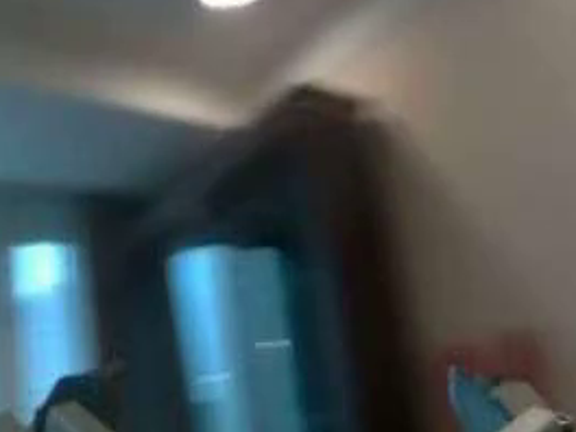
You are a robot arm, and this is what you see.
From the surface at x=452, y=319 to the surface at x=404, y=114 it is 0.59 m.
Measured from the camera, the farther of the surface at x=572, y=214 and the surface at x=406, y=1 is the surface at x=406, y=1.
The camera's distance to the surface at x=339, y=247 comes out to 2.51 m.
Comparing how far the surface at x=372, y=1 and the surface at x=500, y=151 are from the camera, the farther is the surface at x=372, y=1.
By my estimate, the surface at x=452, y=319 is 2.51 m from the camera.
